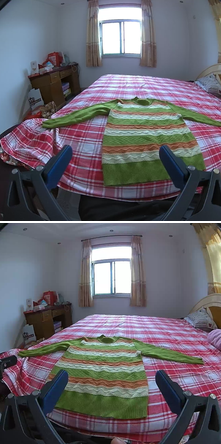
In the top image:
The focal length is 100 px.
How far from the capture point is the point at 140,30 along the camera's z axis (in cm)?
178.8

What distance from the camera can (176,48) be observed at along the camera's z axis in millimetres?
1773

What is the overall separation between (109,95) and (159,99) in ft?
1.255

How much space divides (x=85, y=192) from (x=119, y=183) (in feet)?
0.385

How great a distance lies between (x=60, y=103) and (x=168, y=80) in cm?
194.0

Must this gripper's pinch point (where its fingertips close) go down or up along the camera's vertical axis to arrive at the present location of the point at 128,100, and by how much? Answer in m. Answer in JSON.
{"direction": "up", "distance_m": 0.111}

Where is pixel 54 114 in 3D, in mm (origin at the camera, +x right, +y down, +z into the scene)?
(-352, 23, 583)

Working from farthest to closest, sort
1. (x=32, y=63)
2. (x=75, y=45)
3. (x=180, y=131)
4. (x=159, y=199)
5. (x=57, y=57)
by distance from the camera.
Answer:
(x=75, y=45) → (x=57, y=57) → (x=32, y=63) → (x=180, y=131) → (x=159, y=199)

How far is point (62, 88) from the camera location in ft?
6.400

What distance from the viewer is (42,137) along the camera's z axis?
0.372 meters

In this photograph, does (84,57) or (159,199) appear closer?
(159,199)

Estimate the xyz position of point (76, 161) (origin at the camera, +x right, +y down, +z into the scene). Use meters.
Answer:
(-0.126, 0.184, 0.331)

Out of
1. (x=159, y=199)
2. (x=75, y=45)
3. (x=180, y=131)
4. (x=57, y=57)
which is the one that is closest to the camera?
(x=159, y=199)

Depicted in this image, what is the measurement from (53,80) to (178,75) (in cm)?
272.2

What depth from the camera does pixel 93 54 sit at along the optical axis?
215.2 cm

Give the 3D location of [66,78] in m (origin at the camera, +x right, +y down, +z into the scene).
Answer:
(-1.012, -0.742, 2.192)

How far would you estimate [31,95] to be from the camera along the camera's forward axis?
4.976 ft

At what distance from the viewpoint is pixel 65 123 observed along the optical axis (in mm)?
467

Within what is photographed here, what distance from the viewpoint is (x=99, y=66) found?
229.4 centimetres

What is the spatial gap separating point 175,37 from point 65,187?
296.5 cm

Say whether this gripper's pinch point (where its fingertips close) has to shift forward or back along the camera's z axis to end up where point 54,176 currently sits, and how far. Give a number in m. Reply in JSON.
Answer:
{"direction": "back", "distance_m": 0.061}

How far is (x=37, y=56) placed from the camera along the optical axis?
1.580 meters

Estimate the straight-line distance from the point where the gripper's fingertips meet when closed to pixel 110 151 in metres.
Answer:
0.245

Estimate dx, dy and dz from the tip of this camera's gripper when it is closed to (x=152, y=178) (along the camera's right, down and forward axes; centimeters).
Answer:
(12.6, 17.1, 12.8)

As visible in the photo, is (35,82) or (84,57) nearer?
(35,82)

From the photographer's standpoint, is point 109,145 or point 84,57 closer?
point 109,145

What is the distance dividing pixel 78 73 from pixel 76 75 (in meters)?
0.117
